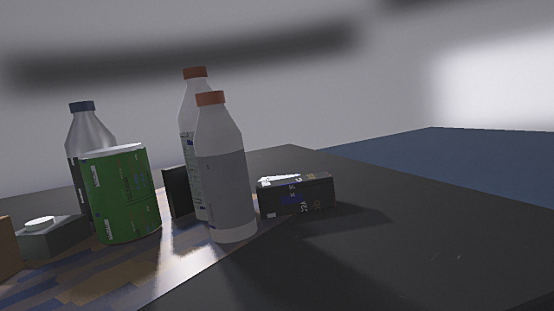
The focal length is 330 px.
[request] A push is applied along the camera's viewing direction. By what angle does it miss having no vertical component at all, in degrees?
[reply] 9
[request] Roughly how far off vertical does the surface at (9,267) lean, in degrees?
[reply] 0
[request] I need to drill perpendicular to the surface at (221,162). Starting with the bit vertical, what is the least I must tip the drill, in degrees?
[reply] 90
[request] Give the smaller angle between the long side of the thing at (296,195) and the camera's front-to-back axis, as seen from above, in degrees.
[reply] 86
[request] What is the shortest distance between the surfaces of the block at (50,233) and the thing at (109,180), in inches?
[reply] 1.0
